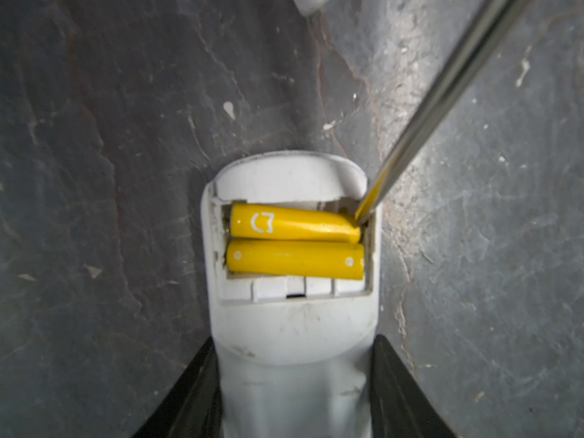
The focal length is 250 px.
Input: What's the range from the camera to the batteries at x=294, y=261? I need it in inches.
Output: 2.9
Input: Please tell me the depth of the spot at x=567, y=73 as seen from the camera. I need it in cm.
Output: 8.4
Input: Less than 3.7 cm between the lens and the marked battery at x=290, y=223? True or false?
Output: False
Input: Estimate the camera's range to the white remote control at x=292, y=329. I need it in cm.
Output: 7.8
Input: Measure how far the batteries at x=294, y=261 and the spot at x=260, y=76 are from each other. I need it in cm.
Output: 5.8
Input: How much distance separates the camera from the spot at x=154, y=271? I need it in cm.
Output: 9.4
